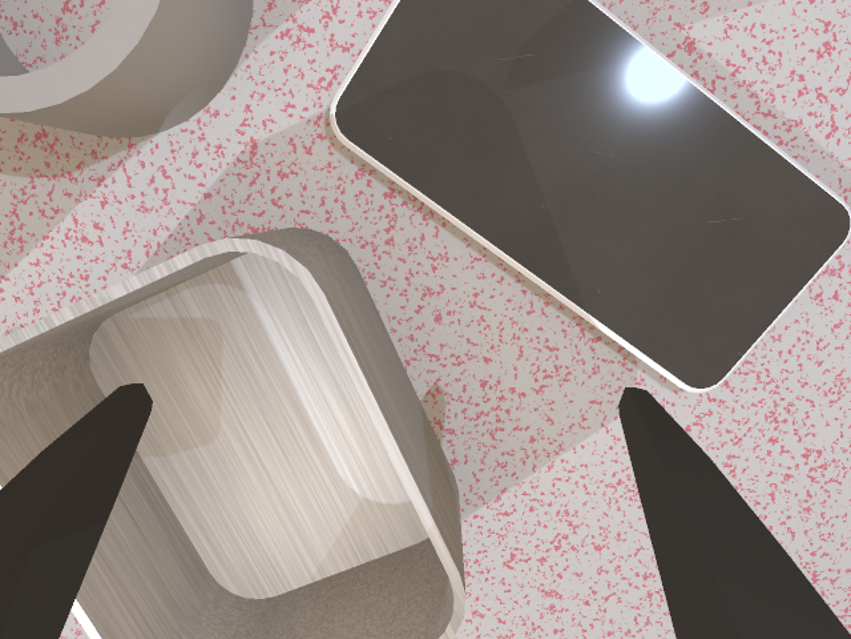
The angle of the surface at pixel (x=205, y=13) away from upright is 0 deg.
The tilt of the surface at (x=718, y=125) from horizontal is 0 deg.
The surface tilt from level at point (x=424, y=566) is 90 deg.
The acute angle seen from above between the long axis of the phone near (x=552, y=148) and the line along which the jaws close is 35 deg.
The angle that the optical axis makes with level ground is 77 deg.
